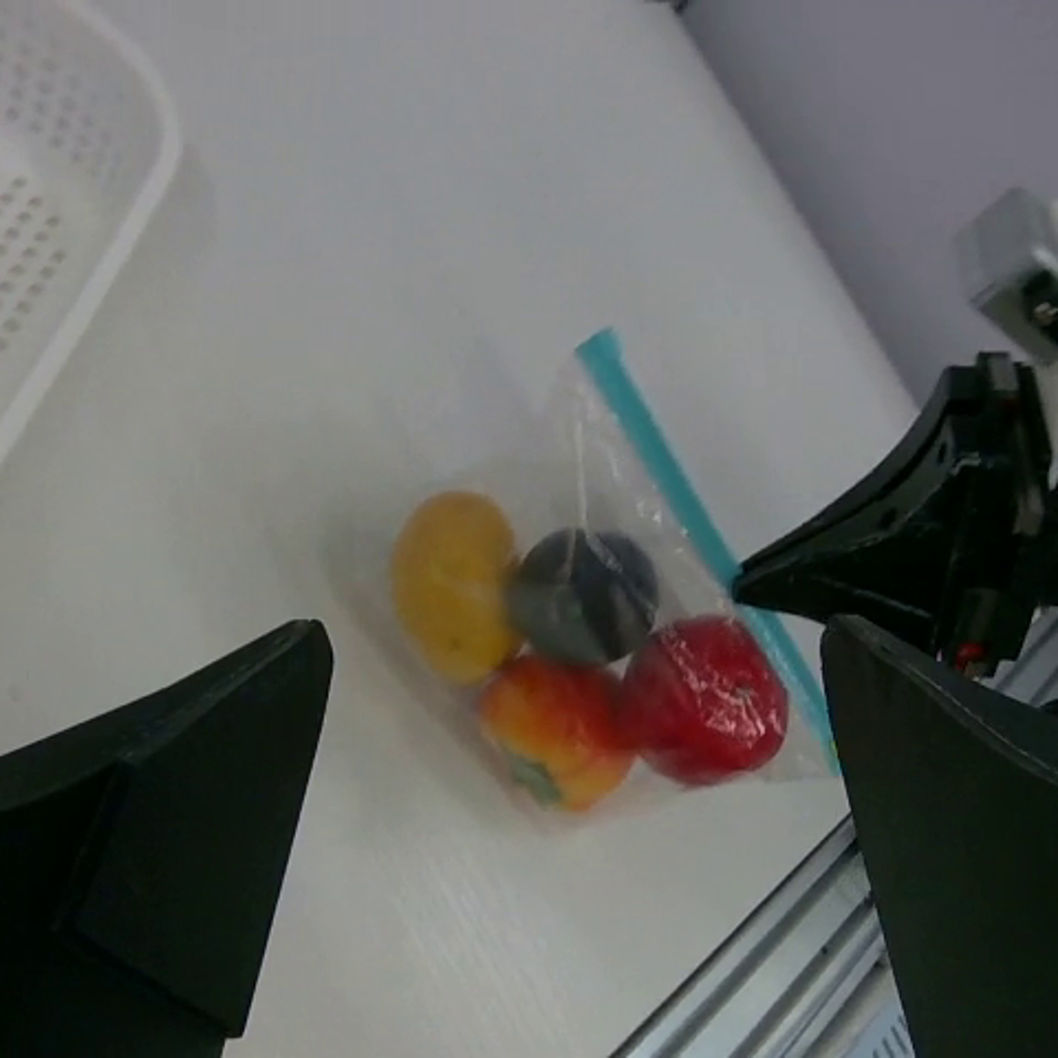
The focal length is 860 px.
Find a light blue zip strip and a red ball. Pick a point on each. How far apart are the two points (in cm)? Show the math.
Light blue zip strip: at (602, 358), depth ≈ 32.6 cm
Red ball: at (704, 704), depth ≈ 35.4 cm
Gap in the image plane ≈ 14.3 cm
Depth gap = 35.4 − 32.6 = 2.8 cm
Distance = √(gap in the image plane² + depth gap²) = √(14.3² + 2.8²) = 14.6 cm
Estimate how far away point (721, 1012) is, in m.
0.45
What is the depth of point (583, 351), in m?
0.33
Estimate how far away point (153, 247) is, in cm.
45.3
